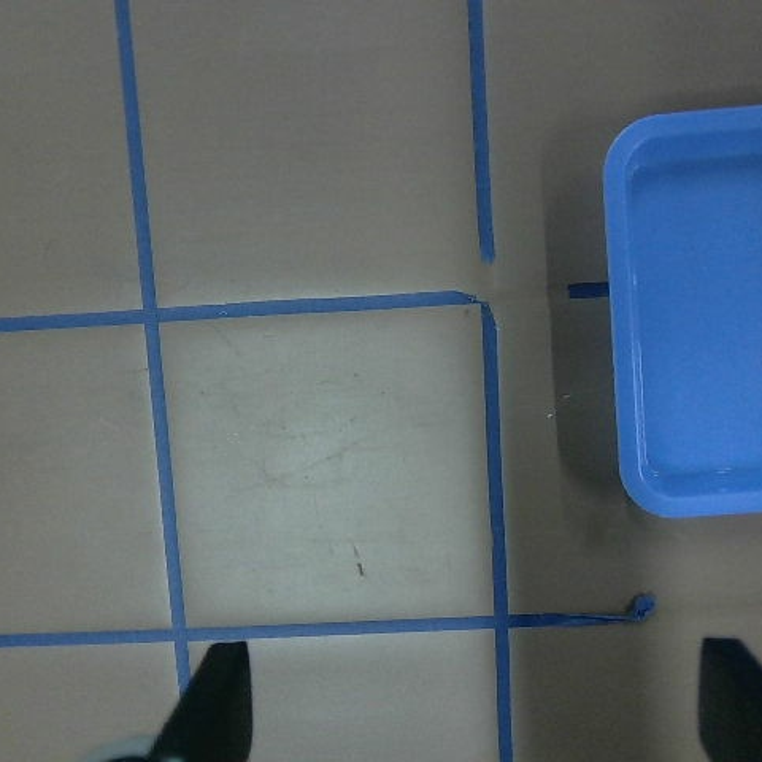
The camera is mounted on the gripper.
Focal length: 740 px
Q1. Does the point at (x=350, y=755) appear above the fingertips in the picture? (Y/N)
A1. N

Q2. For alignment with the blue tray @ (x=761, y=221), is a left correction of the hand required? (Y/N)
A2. N

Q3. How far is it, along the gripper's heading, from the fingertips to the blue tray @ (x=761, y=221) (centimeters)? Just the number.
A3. 36.6

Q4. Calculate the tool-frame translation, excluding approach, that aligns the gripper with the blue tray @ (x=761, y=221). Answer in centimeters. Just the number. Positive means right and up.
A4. [21.9, 12.9]

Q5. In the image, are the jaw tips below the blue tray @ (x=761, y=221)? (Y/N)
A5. Y

